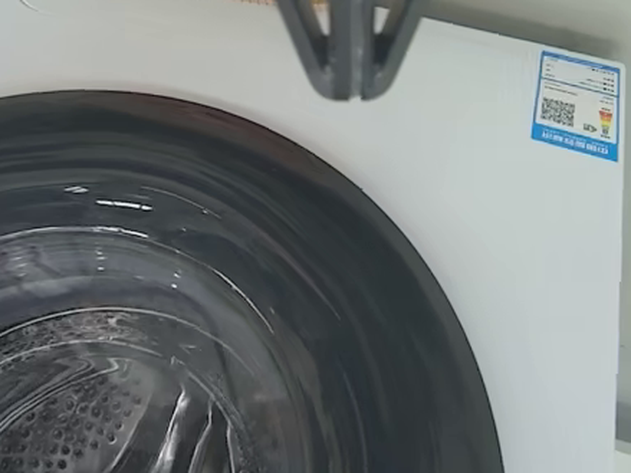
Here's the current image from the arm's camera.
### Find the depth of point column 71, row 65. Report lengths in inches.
21.9in

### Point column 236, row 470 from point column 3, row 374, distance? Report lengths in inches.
6.6in

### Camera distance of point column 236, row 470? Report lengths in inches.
17.1in

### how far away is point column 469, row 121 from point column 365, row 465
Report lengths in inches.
10.9in

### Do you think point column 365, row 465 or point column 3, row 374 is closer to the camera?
point column 365, row 465

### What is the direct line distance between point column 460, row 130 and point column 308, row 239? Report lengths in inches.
6.7in

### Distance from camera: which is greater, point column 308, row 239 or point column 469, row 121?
point column 469, row 121

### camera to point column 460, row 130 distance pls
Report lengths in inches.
21.4in

